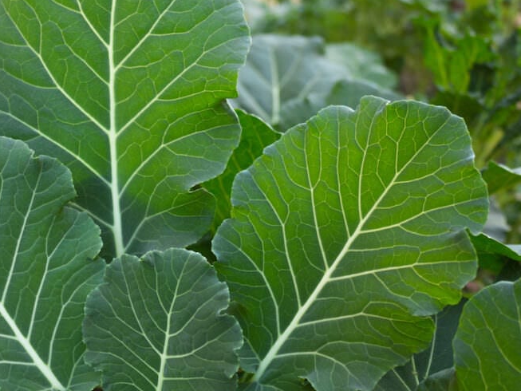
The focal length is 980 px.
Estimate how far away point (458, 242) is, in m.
0.70
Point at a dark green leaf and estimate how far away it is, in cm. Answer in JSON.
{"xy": [240, 161], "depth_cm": 85.5}
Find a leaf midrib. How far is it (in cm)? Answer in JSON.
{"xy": [338, 258], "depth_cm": 73.9}
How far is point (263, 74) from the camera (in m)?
1.21
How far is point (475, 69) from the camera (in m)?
1.23
